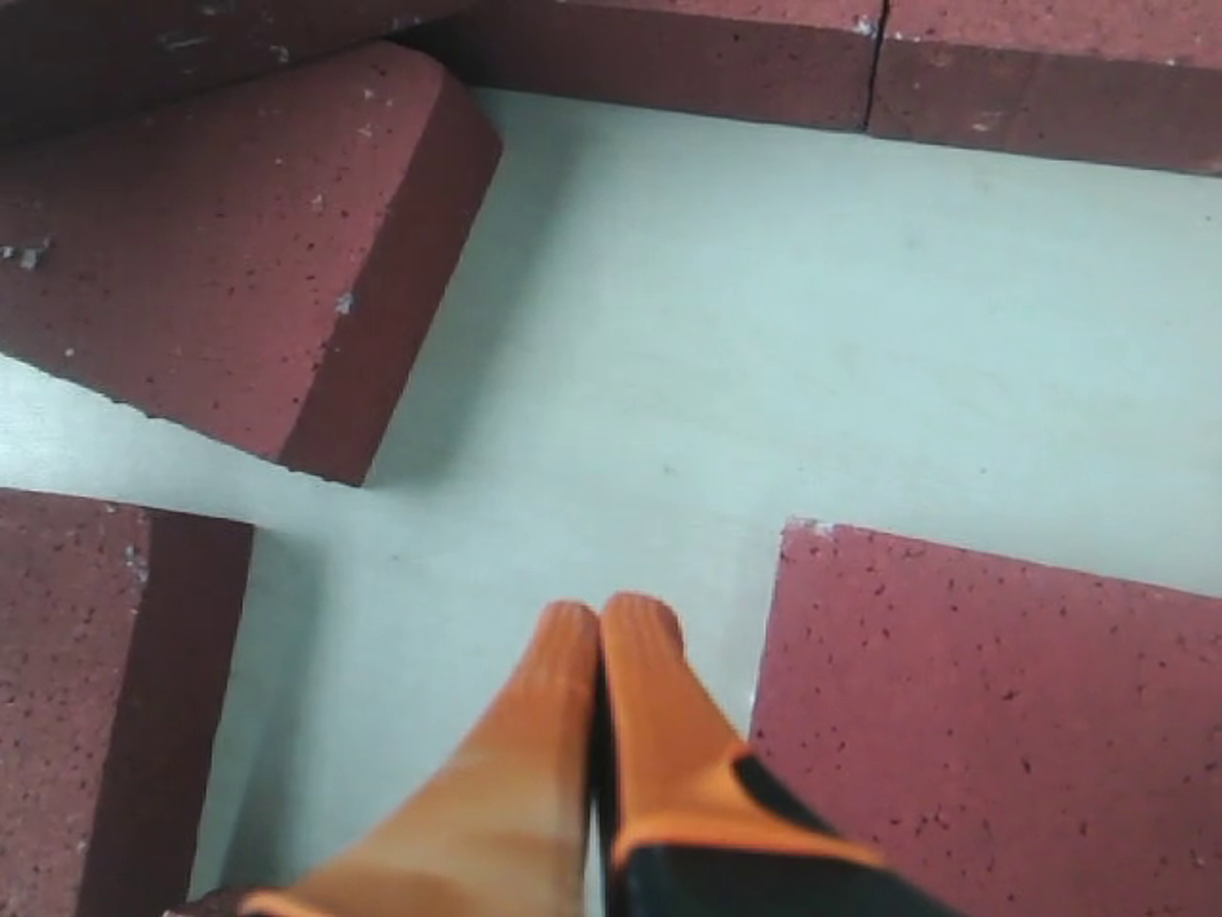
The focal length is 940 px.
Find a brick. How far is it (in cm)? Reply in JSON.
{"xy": [243, 272], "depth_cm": 25.6}
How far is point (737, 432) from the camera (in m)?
0.27
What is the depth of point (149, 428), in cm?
30.6
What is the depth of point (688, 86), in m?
0.28
